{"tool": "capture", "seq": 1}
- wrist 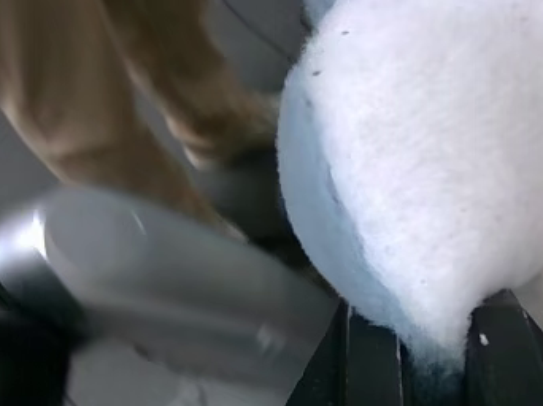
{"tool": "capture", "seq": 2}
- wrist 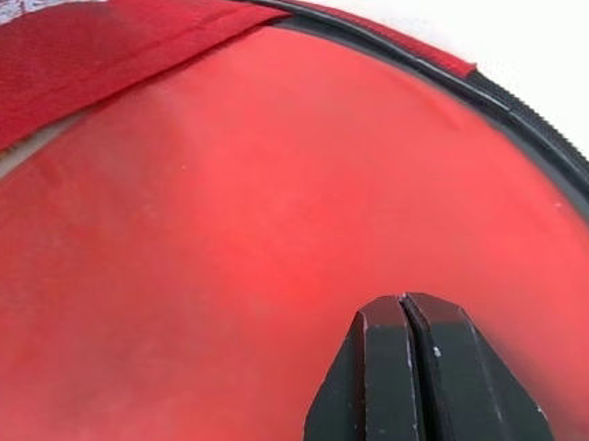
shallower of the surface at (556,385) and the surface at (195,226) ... surface at (556,385)
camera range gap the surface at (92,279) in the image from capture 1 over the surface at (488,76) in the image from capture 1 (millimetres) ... 289
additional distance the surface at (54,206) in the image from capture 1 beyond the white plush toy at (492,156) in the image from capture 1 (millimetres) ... 298
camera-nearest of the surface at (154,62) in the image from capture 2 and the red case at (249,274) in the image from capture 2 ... red case at (249,274) in the image from capture 2
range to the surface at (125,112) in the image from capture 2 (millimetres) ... 140
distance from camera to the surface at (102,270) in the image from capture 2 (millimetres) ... 116
